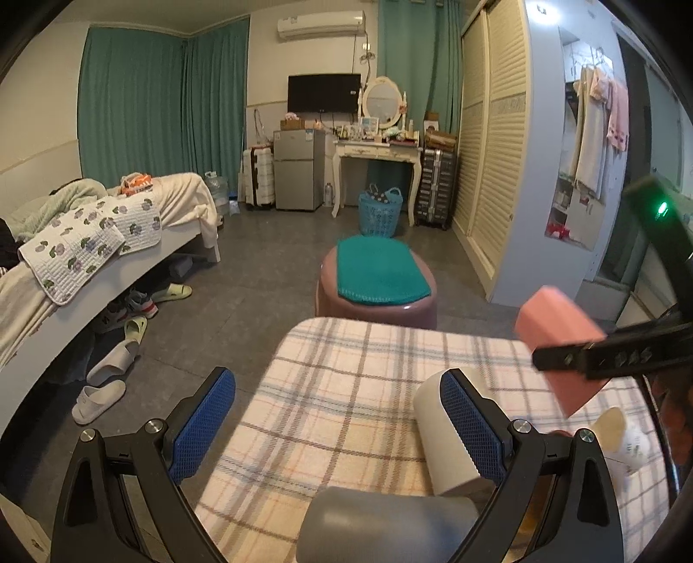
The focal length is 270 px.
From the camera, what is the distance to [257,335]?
106.6 cm

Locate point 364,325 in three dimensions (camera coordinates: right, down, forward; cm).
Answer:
(3.7, 3.8, 35.1)

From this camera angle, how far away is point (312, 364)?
0.964 feet

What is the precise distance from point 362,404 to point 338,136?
2.549m

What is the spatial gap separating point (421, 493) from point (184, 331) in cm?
116.1

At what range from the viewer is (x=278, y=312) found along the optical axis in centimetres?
119.8

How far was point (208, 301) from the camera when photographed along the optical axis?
1.248 meters

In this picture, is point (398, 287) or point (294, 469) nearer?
point (294, 469)

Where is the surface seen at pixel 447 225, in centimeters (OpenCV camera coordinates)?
(102.8, -66.5, 226.9)

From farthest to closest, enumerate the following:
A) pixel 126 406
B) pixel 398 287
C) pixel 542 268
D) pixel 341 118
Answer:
pixel 341 118, pixel 542 268, pixel 126 406, pixel 398 287

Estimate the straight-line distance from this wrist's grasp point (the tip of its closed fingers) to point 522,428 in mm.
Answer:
91

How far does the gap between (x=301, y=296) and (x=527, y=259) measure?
117.9 centimetres

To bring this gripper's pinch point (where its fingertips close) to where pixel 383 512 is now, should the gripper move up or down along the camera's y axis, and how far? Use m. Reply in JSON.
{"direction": "down", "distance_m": 0.088}

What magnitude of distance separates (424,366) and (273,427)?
17.8cm

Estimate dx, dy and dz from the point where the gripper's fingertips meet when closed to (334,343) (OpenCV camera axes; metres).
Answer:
(-0.002, 0.022, 0.191)

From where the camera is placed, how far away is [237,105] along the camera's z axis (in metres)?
2.328

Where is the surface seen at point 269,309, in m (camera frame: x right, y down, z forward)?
(-0.312, 0.058, 1.217)

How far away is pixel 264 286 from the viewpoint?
1.384 m

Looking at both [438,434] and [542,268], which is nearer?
[438,434]

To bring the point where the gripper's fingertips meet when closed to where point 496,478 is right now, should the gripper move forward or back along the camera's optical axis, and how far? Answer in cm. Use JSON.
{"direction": "back", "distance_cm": 7.6}

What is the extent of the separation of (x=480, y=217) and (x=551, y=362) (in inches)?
70.10

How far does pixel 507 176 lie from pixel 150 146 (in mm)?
3375

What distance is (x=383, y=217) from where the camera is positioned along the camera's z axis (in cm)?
185.2

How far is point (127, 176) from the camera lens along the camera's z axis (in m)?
1.111

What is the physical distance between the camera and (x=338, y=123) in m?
2.259

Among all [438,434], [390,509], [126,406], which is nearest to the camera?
[390,509]

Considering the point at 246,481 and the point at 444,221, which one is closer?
the point at 246,481
